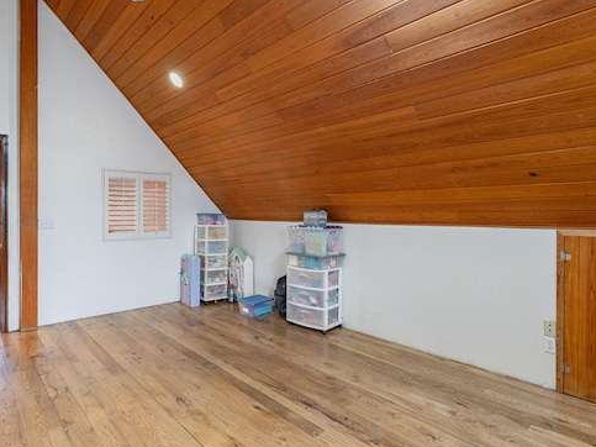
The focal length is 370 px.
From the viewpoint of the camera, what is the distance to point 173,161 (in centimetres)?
468

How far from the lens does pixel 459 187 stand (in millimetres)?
2695

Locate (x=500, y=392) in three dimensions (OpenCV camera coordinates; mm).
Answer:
(1343, 1123, 2579)

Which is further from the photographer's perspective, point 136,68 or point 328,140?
point 136,68

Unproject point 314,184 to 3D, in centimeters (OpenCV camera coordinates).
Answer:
(15, -38, 354)

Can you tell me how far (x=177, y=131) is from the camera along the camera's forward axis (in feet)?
13.5

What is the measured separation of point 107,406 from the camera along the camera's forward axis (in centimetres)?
224

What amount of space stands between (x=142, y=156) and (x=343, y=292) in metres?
2.90

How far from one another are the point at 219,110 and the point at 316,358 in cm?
234

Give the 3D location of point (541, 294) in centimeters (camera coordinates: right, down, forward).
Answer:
(168, 49, 269)

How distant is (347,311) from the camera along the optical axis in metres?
3.84

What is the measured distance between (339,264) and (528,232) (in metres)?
1.71

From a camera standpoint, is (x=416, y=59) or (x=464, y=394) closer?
(x=416, y=59)

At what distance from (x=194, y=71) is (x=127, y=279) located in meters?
2.64

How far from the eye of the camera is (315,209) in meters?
3.91

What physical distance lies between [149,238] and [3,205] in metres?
1.55

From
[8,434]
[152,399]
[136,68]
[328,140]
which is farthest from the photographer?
[136,68]

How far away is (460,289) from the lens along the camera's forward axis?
3044mm

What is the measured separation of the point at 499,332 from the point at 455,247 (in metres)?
0.69

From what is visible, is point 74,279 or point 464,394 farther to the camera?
point 74,279

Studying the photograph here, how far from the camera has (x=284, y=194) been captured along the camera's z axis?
3985 millimetres

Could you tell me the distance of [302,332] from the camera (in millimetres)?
3691

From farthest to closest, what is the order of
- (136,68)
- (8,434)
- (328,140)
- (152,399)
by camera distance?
(136,68)
(328,140)
(152,399)
(8,434)
